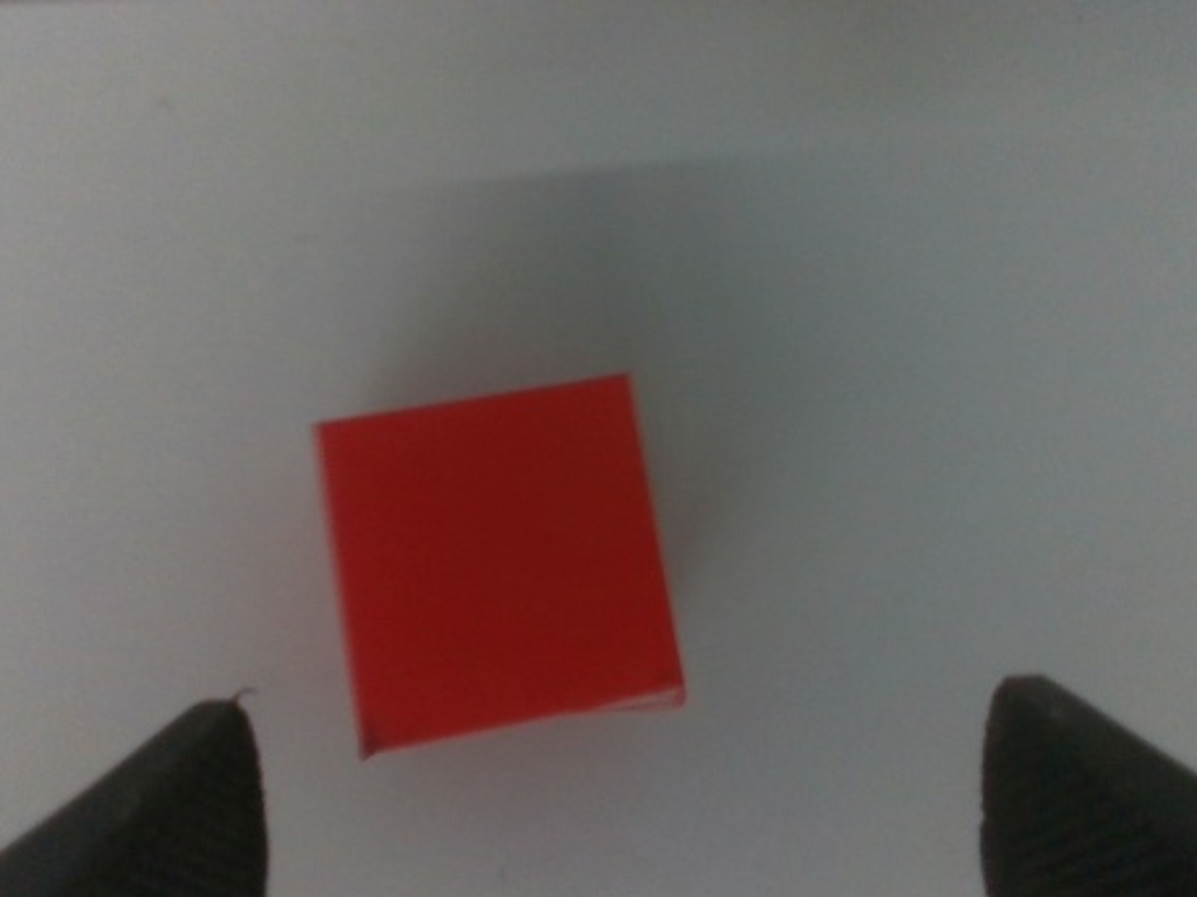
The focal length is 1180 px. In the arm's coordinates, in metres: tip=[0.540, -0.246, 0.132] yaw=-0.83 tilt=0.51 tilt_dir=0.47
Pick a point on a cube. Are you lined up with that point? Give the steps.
Cube: pixel (500, 566)
Going straight down, the gripper lands at: (567, 710)
Error right in the picture ≈ -0.009 m
Error up in the picture ≈ 0.022 m
Picture right, in the arm's axes = (cos(yaw), sin(yaw)) = (cos(-0.83), sin(-0.83)) = (0.675, -0.738)
Picture up, in the arm's axes = (-sin(yaw), cos(yaw)) = (0.738, 0.675)
Move = error right × picture right + error up × picture up = -0.009 × (0.675, -0.738) + 0.022 × (0.738, 0.675) = (0.010, 0.021) m
Target = tip + move = (0.540, -0.246) + (0.010, 0.021) = (0.550, -0.225) m
Distance to move = √(0.010² + 0.021²) = 0.023 m
Lined up (within 0.02 m)? 0.023 ≥ 0.02, so no
